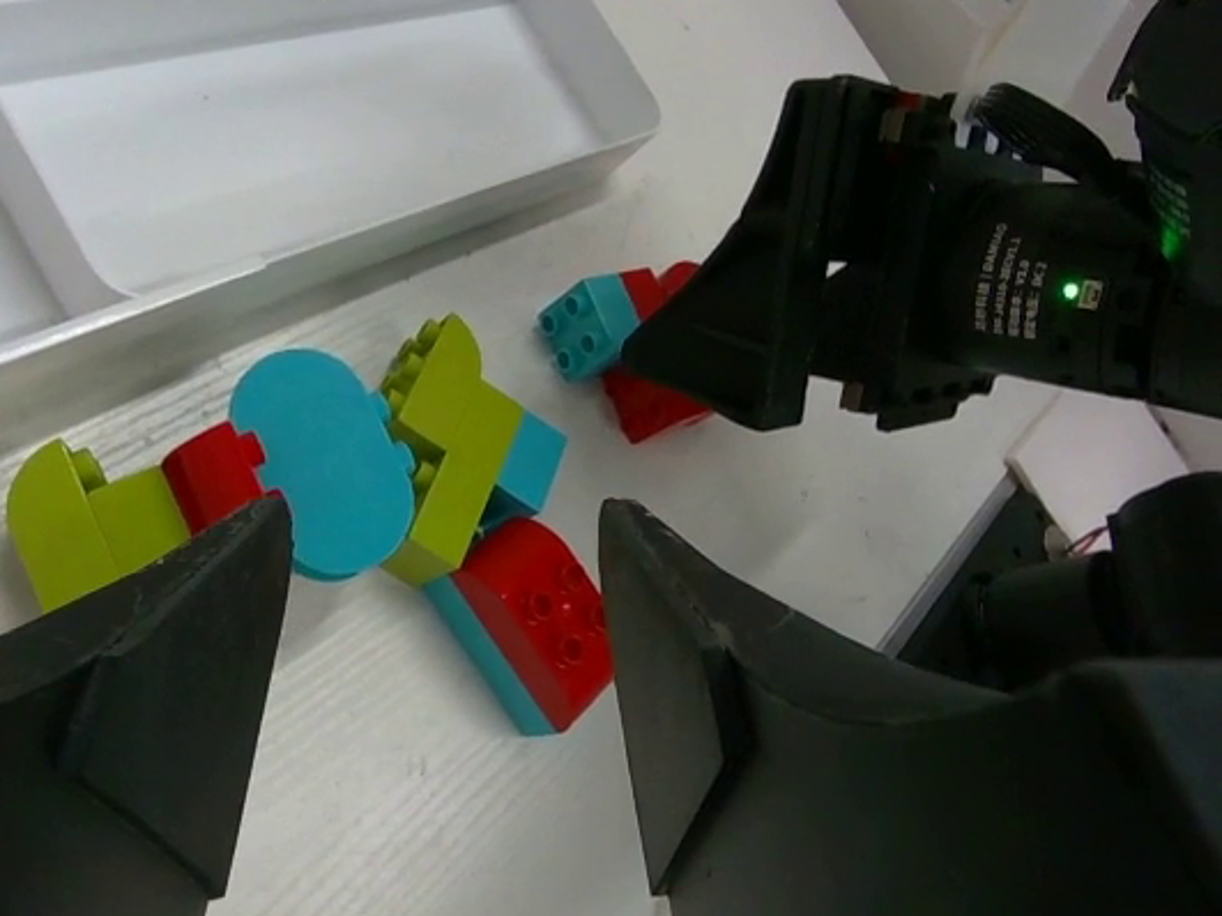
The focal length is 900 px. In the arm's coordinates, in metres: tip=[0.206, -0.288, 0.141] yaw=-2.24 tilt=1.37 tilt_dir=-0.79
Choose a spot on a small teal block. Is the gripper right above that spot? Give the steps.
Small teal block: at (443, 592)
Where the gripper would land: (239, 661)
Error right in the picture ~ 0.060 m
Error up in the picture ~ 0.026 m
Picture right, in the arm's axes = (cos(yaw), sin(yaw)) = (cos(-2.24), sin(-2.24)) = (-0.620, -0.784)
Picture up, in the arm's axes = (-sin(yaw), cos(yaw)) = (0.784, -0.620)
Move = error right * picture right + error up * picture up = 0.060 * (-0.620, -0.784) + 0.026 * (0.784, -0.620) = (-0.017, -0.063) m
Goal = tip + move = (0.206, -0.288) + (-0.017, -0.063) = (0.189, -0.351) m
Distance to move = sqrt((-0.017)**2 + (-0.063)**2) = 0.065 m
Lined up (within 0.02 m)? 0.065 >= 0.02, so no
